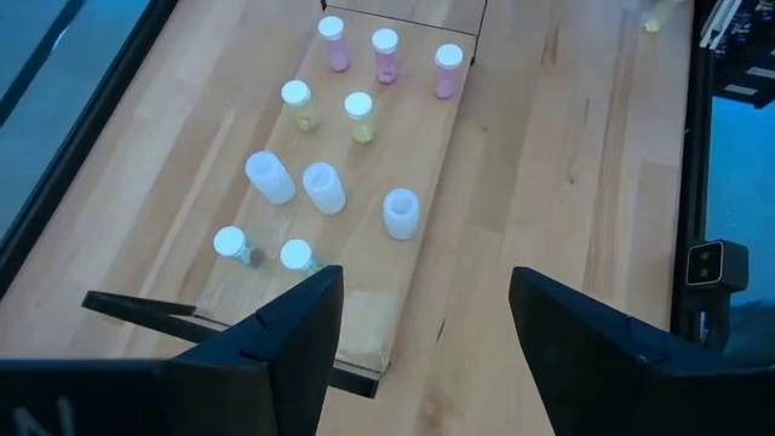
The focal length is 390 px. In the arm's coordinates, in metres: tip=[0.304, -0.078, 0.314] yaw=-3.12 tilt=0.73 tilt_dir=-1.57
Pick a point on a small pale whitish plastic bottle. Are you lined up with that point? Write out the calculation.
Small pale whitish plastic bottle: at (297, 92)
Spot straight below the gripper: (396, 354)
Offset right in the picture ≈ -0.100 m
Offset up in the picture ≈ 0.239 m
Picture right, in the arm's axes = (cos(yaw), sin(yaw)) = (cos(-3.12), sin(-3.12)) = (-1.000, -0.022)
Picture up, in the arm's axes = (-sin(yaw), cos(yaw)) = (0.022, -1.000)
Move = offset right * picture right + offset up * picture up = -0.100 * (-1.000, -0.022) + 0.239 * (0.022, -1.000) = (0.105, -0.237) m
Target = tip + move = (0.304, -0.078) + (0.105, -0.237) = (0.409, -0.315) m
Distance to move = sqrt(0.105^2 + (-0.237)^2) = 0.259 m
Lined up (within 0.02 m)? 0.259 >= 0.02, so no
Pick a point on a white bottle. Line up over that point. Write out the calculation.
White bottle: at (321, 182)
Spot straight below the gripper: (396, 354)
Offset right in the picture ≈ -0.071 m
Offset up in the picture ≈ 0.144 m
Picture right, in the arm's axes = (cos(yaw), sin(yaw)) = (cos(-3.12), sin(-3.12)) = (-1.000, -0.022)
Picture up, in the arm's axes = (-sin(yaw), cos(yaw)) = (0.022, -1.000)
Move = offset right * picture right + offset up * picture up = -0.071 * (-1.000, -0.022) + 0.144 * (0.022, -1.000) = (0.074, -0.142) m
Target = tip + move = (0.304, -0.078) + (0.074, -0.142) = (0.378, -0.220) m
Distance to move = sqrt(0.074^2 + (-0.142)^2) = 0.160 m
Lined up before moving (within 0.02 m)? 0.160 >= 0.02, so no
